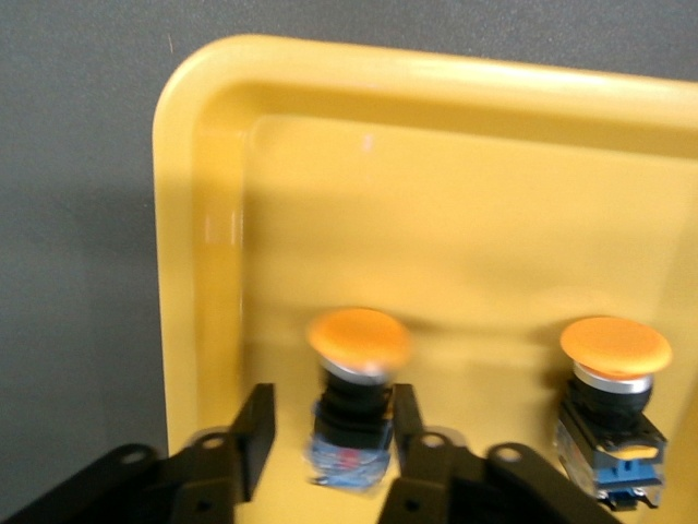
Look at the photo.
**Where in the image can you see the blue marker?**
There isn't a blue marker in this view.

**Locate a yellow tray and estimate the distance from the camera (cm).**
<436, 218>, 18.3 centimetres

